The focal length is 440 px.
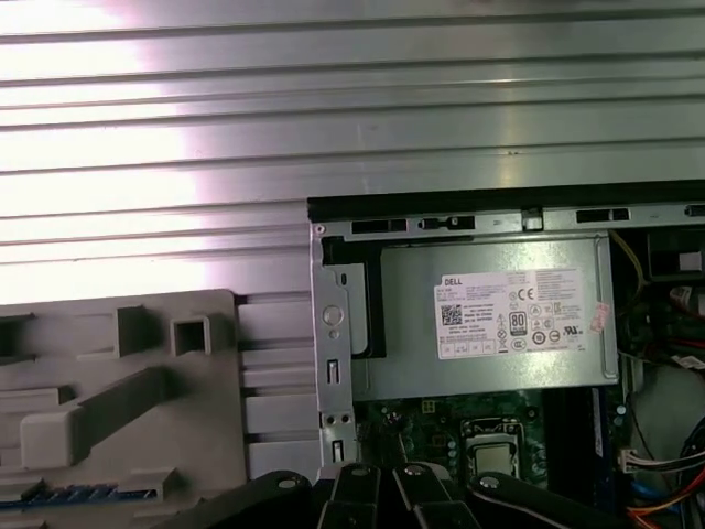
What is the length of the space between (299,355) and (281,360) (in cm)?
1.6

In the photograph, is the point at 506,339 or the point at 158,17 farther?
the point at 158,17

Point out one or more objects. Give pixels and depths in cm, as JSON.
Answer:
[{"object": "thin blue strip", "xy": [67, 494], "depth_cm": 35.0}, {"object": "grey holder block", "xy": [110, 419], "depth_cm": 27.7}]

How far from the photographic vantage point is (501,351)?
0.222m

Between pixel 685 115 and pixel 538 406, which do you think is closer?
pixel 538 406

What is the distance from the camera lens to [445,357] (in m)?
0.221

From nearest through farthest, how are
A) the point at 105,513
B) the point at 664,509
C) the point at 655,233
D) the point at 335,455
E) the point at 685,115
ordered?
the point at 335,455 < the point at 655,233 < the point at 664,509 < the point at 105,513 < the point at 685,115

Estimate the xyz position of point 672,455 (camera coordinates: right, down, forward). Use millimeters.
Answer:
(278, 160, 373)

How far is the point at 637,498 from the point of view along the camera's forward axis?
1.100ft

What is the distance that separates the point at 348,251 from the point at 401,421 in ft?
0.669

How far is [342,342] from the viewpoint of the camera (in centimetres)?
20.7

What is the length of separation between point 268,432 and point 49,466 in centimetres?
17.5

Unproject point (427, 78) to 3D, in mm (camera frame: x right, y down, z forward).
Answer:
(68, -170, 385)

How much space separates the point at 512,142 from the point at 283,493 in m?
0.363

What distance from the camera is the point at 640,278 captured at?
301mm

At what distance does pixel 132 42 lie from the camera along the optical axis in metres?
0.381

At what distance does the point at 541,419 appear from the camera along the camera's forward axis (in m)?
0.363

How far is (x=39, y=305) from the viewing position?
36.6cm
